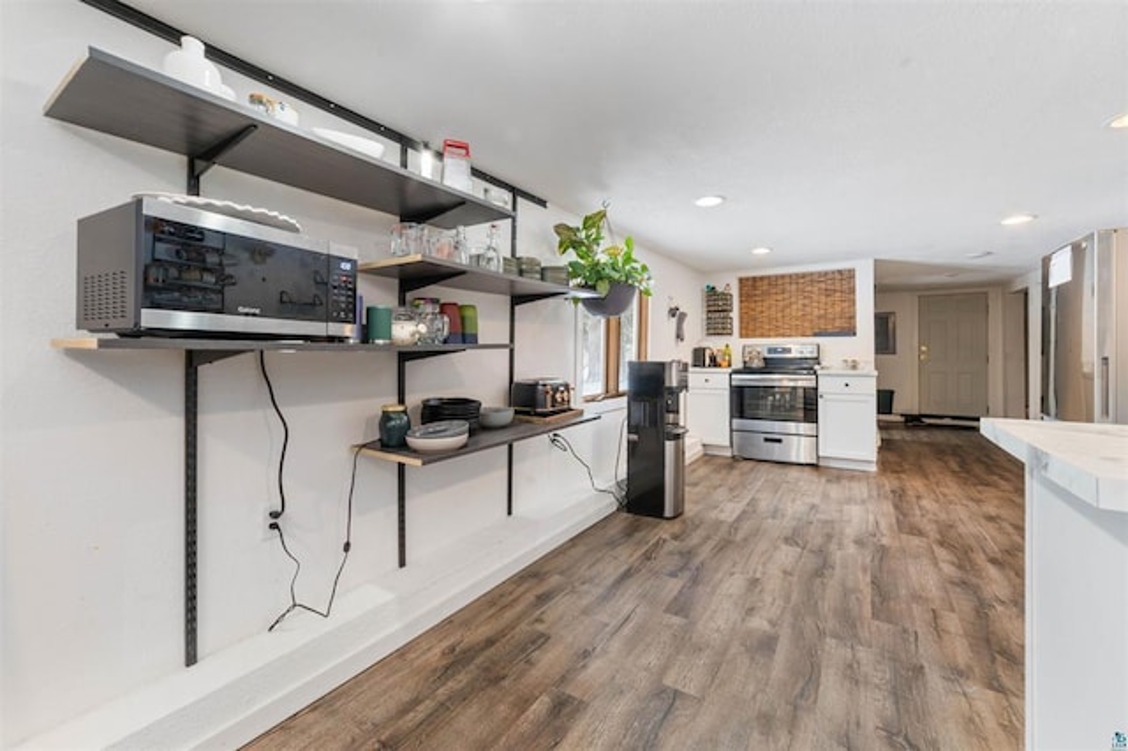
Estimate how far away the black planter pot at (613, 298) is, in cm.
290.0
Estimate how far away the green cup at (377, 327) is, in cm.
167.2
